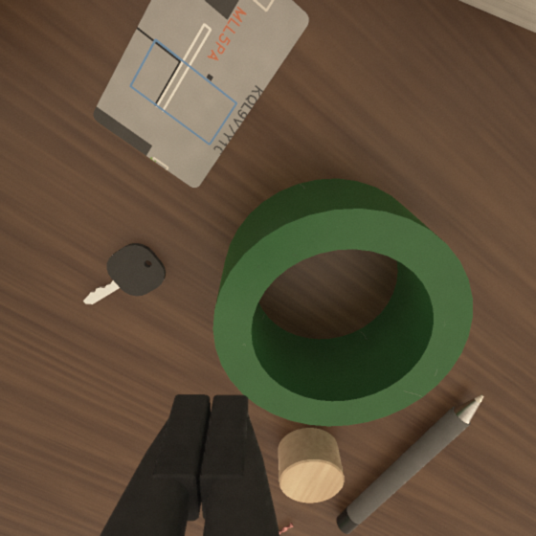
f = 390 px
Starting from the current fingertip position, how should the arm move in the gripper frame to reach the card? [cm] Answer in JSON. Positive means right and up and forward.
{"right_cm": -1.3, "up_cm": 8.9, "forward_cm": 9.8}
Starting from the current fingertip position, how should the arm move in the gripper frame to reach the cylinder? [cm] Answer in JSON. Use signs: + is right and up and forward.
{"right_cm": 4.1, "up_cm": -11.9, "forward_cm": 7.6}
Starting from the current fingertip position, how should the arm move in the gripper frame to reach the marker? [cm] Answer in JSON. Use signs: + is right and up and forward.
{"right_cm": 10.8, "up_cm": -13.7, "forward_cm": 9.1}
